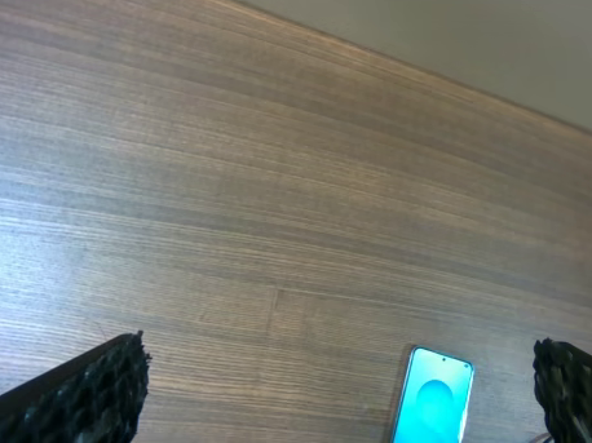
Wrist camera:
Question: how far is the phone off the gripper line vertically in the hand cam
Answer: 28.5 centimeters down.

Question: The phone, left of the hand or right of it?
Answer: Right.

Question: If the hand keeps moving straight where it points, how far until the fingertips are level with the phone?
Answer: 20.0 centimeters.

